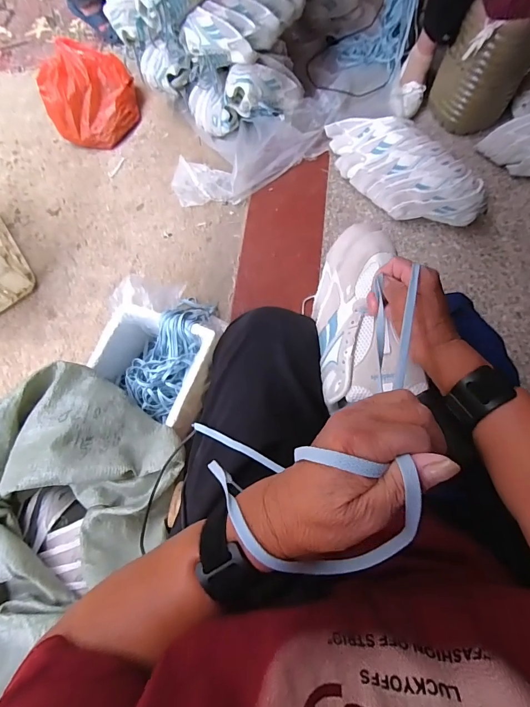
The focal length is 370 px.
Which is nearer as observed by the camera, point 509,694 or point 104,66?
point 509,694

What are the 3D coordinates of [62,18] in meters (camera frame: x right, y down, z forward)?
(-0.818, -1.352, 1.501)

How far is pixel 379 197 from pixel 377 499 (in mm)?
974

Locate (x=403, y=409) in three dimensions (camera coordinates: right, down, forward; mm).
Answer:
(83, 34, 223)

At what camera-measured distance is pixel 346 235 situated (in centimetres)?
47.0

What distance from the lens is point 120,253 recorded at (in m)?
1.085

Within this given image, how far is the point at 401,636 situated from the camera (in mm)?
216

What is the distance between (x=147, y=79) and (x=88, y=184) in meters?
0.359

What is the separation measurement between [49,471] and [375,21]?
5.113 ft

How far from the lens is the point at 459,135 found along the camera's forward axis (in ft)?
3.615

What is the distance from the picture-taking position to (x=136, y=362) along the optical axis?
33.45 inches

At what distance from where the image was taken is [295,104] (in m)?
1.095

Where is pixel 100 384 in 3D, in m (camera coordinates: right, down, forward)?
(-0.336, 0.064, 0.762)

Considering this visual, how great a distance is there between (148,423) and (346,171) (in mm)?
838

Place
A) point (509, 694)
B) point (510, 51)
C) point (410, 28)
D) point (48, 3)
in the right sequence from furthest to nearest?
1. point (48, 3)
2. point (410, 28)
3. point (510, 51)
4. point (509, 694)

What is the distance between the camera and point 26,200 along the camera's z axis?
3.934 feet

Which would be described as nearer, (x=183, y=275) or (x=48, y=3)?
(x=183, y=275)

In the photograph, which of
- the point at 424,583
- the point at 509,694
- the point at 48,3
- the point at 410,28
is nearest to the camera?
the point at 509,694

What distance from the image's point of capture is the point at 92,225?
44.70 inches

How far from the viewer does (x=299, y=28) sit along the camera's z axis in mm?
1231

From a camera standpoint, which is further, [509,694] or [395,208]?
[395,208]

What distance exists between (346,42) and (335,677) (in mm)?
1586

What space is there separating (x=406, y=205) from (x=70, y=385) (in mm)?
888
